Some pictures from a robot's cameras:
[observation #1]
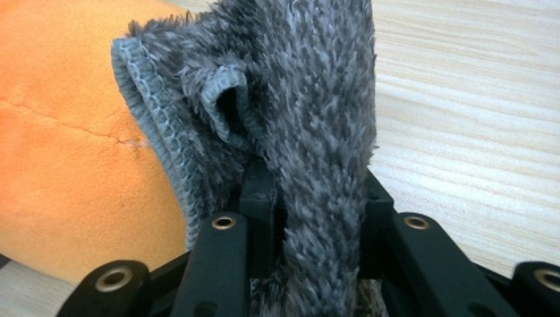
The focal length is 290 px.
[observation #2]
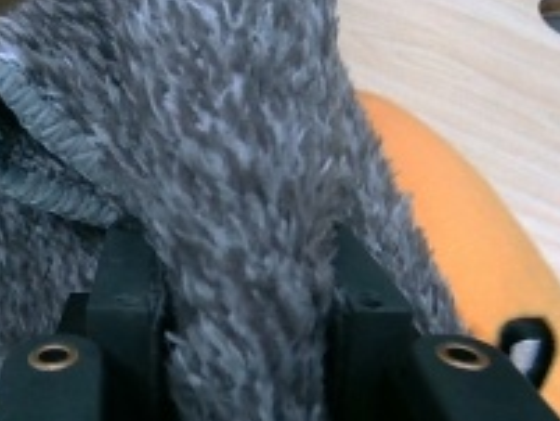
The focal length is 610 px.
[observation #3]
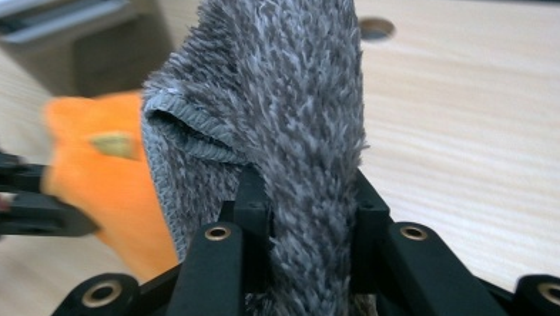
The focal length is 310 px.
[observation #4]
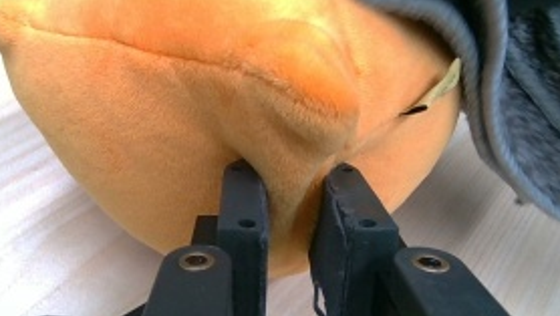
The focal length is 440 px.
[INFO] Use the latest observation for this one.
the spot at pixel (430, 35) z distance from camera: 5 inches
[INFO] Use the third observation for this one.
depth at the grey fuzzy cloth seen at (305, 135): 3 inches
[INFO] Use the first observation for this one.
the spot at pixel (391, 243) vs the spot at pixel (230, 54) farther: The spot at pixel (230, 54)
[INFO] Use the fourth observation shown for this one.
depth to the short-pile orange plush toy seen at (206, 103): 4 inches
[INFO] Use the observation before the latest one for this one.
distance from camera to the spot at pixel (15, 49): 9 inches
